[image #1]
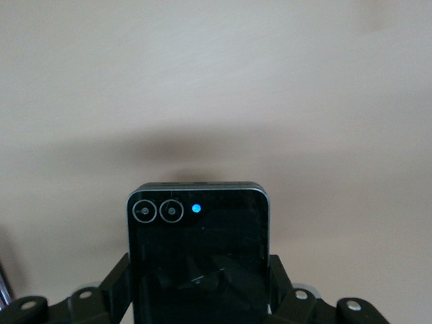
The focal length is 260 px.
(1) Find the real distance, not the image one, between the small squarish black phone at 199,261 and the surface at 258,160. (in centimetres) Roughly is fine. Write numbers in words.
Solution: twelve centimetres
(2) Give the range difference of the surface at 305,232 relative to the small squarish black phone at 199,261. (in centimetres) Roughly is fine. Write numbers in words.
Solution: twelve centimetres
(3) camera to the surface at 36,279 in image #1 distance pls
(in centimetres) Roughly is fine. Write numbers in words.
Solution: twenty-four centimetres
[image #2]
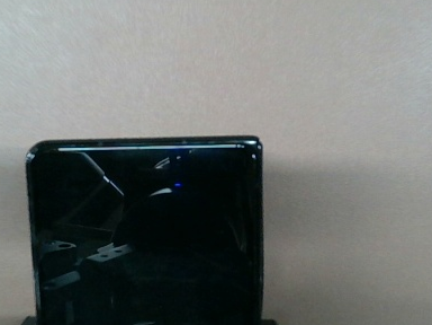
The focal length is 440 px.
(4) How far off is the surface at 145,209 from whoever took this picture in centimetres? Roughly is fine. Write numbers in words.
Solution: twelve centimetres
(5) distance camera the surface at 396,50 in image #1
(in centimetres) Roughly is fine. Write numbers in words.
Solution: twenty-two centimetres
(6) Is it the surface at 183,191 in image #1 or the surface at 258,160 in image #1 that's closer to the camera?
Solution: the surface at 183,191 in image #1
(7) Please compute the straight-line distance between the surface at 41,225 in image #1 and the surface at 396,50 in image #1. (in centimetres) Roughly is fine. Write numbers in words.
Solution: thirty-four centimetres
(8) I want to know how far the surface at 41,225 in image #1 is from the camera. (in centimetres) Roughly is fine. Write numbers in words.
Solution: twenty-three centimetres
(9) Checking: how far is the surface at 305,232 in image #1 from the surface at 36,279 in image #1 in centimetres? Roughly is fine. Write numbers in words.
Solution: twenty-six centimetres
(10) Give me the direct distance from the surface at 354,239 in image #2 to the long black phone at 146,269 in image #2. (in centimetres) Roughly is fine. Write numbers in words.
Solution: ten centimetres
